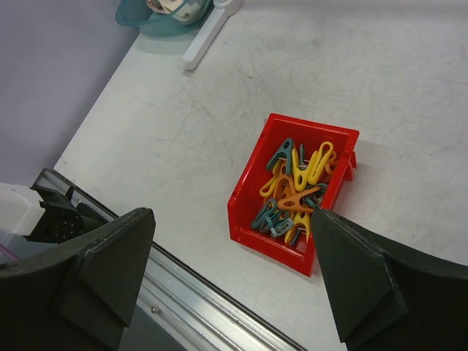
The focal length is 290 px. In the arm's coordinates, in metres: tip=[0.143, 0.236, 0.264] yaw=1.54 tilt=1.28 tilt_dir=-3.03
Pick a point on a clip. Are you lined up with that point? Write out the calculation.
Clip: at (285, 150)
Where the gripper would land if it went straight down: (306, 255)
Offset right in the image ≈ -0.017 m
Offset up in the image ≈ 0.143 m
Image right, in the arm's axes = (cos(yaw), sin(yaw)) = (cos(1.54), sin(1.54)) = (0.031, 1.000)
Image up, in the arm's axes = (-sin(yaw), cos(yaw)) = (-1.000, 0.031)
Move = offset right × image right + offset up × image up = -0.017 × (0.031, 1.000) + 0.143 × (-1.000, 0.031) = (-0.144, -0.013) m
Goal = tip + move = (0.143, 0.236) + (-0.144, -0.013) = (-0.001, 0.223) m
Distance to move = √((-0.144)² + (-0.013)²) = 0.145 m
Lined up (within 0.02 m)? 0.145 ≥ 0.02, so no
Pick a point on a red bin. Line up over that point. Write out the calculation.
Red bin: at (246, 201)
Where the gripper would land if it went straight down: (306, 255)
Offset right in the image ≈ -0.074 m
Offset up in the image ≈ 0.074 m
Image right, in the arm's axes = (cos(yaw), sin(yaw)) = (cos(1.54), sin(1.54)) = (0.031, 1.000)
Image up, in the arm's axes = (-sin(yaw), cos(yaw)) = (-1.000, 0.031)
Move = offset right × image right + offset up × image up = -0.074 × (0.031, 1.000) + 0.074 × (-1.000, 0.031) = (-0.076, -0.072) m
Goal = tip + move = (0.143, 0.236) + (-0.076, -0.072) = (0.067, 0.164) m
Distance to move = √((-0.076)² + (-0.072)²) = 0.105 m
Lined up before moving (within 0.02 m)? 0.105 ≥ 0.02, so no
